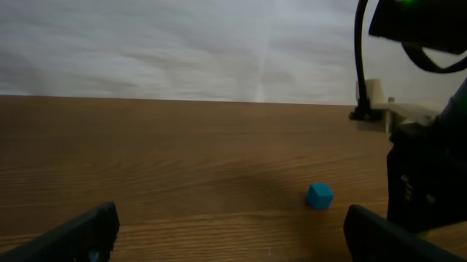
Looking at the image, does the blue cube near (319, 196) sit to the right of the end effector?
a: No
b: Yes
b
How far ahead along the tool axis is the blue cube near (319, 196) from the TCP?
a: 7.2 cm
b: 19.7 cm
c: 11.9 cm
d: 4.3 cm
b
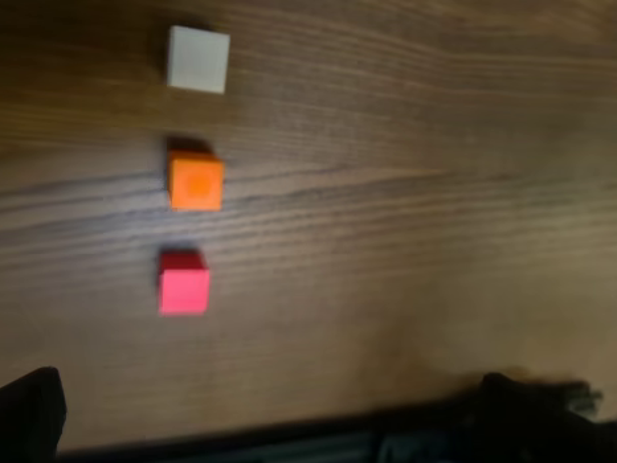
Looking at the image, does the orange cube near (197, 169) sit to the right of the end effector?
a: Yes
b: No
b
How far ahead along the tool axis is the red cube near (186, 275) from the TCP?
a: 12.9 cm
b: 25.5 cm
a
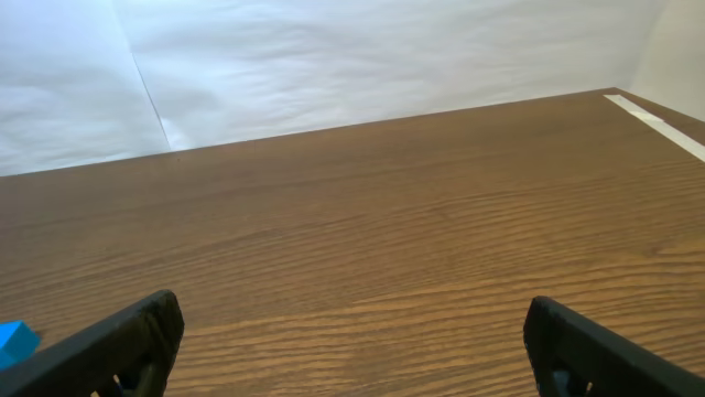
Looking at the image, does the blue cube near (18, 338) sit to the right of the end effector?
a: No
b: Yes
a
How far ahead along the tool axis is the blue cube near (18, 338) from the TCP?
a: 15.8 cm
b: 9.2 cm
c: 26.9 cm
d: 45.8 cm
b
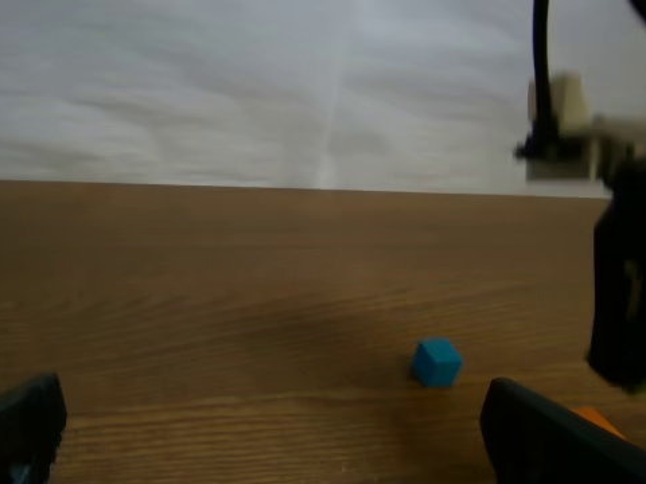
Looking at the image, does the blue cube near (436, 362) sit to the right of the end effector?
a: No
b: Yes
b
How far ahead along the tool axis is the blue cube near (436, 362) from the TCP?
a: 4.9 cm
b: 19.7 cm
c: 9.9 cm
b
